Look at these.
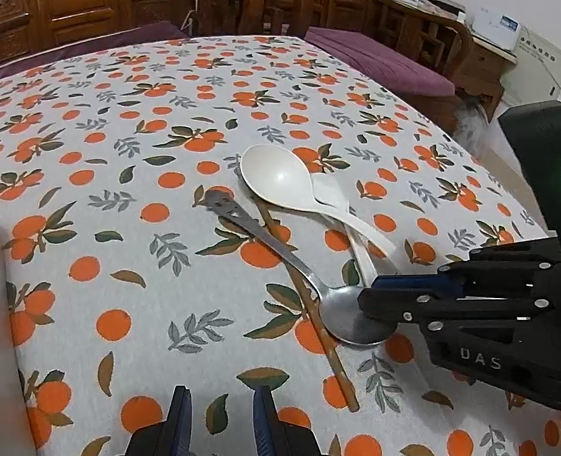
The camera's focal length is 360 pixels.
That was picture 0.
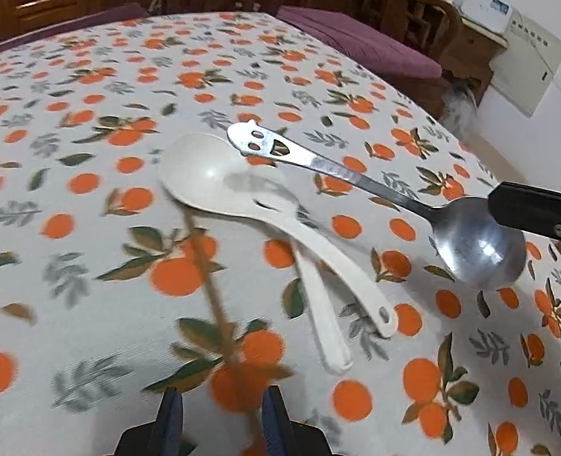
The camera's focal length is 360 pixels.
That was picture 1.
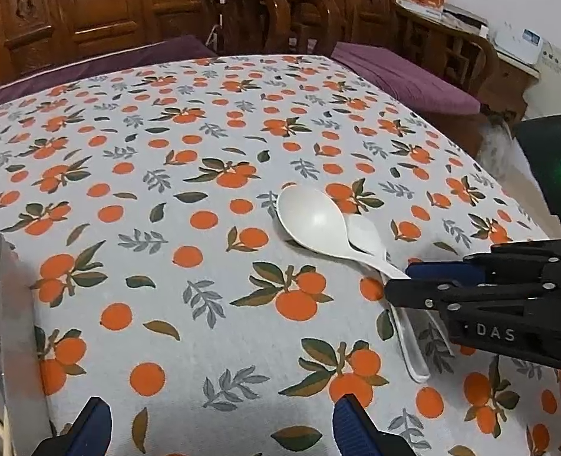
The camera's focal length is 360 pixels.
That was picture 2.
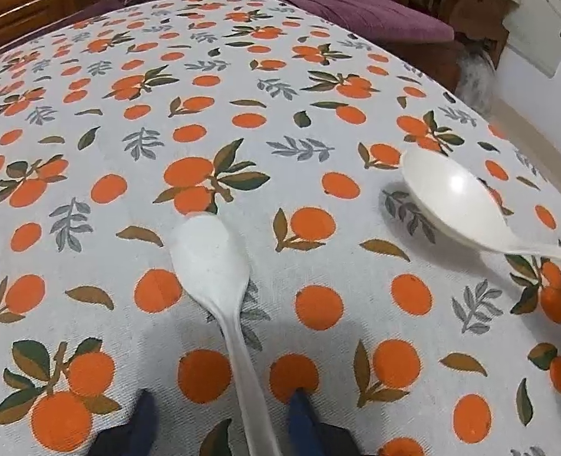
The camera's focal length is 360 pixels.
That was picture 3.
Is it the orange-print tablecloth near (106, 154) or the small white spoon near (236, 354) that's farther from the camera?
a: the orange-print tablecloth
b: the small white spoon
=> a
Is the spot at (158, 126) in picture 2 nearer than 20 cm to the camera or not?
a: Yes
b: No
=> b
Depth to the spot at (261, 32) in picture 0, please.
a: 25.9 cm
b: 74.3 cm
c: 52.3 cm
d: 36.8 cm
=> b
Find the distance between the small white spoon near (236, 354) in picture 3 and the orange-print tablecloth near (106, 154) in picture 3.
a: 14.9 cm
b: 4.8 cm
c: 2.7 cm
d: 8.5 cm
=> a
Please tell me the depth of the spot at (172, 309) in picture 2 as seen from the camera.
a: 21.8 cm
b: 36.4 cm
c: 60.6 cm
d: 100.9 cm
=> a
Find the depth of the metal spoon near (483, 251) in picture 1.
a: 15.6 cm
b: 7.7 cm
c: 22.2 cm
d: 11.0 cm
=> a
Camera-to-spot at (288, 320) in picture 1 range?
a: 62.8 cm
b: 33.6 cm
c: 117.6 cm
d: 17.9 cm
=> d
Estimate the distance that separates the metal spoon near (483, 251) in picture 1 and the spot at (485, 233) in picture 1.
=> 0.8 cm.
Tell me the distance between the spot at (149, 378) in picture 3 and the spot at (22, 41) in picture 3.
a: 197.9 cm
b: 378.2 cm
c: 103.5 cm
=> c
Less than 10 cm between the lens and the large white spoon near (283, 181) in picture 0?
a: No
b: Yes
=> a
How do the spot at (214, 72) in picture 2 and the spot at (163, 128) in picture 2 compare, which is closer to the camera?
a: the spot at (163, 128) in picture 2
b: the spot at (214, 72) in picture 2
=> a
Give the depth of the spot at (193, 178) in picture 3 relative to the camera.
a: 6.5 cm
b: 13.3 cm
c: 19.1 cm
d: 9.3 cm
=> c
